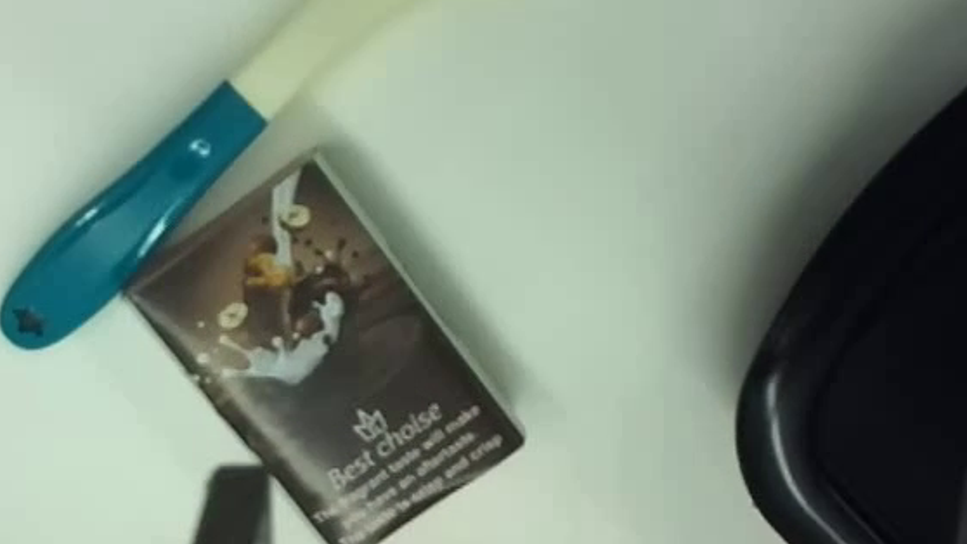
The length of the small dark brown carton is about 0.07m.
